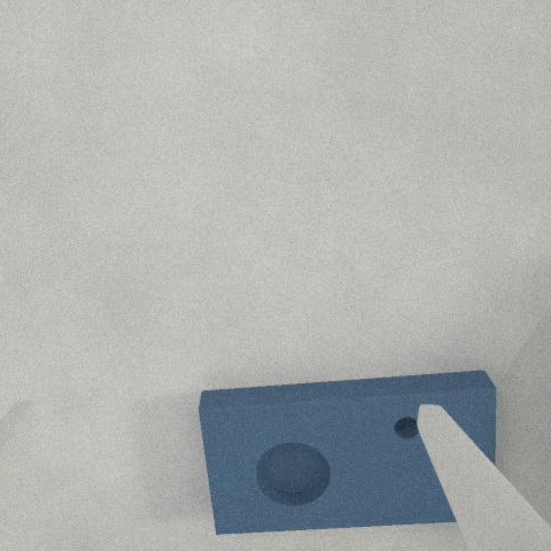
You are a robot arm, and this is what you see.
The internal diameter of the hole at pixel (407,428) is 0.7 cm.
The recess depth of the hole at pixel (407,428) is 0.6 cm.
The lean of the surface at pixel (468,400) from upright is 90°.
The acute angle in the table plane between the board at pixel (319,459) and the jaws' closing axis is 8°.
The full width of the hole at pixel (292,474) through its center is 2.2 cm.
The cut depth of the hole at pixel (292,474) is 0.7 cm.
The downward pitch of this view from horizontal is 71°.
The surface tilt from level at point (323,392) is 90°.
